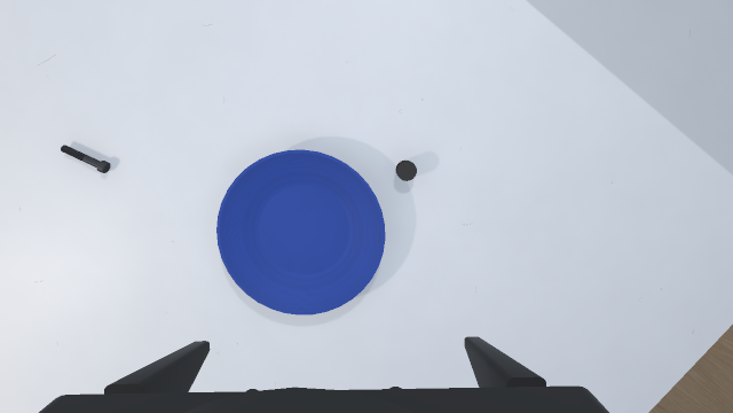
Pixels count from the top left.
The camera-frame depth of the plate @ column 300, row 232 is 0.435 meters.
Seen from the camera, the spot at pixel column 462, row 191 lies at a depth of 0.432 meters.
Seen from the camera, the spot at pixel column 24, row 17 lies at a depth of 0.407 meters.
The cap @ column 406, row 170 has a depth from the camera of 0.411 meters.
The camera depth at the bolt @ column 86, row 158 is 0.418 meters.
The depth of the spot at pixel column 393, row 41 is 0.409 meters.
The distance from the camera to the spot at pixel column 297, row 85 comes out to 0.416 meters.
